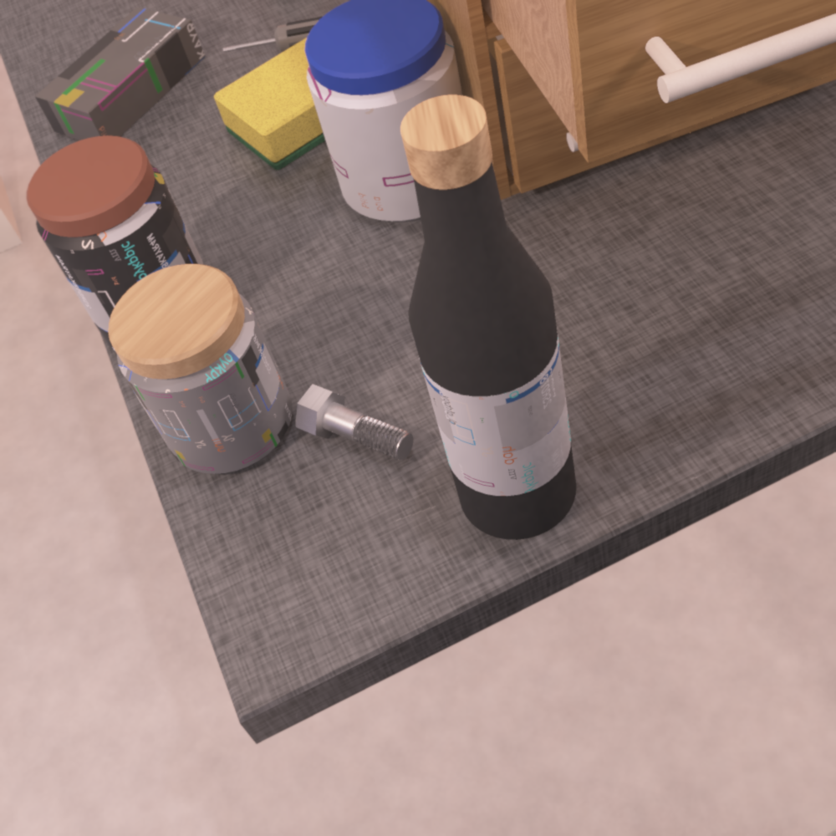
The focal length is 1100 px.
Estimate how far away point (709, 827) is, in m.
1.278
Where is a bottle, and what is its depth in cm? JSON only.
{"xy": [486, 332], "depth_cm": 42.8}
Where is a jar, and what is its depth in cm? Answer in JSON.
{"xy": [107, 221], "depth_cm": 57.9}
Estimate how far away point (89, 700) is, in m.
1.527
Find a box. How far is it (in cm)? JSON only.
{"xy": [121, 75], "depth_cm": 79.7}
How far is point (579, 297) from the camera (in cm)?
63.2
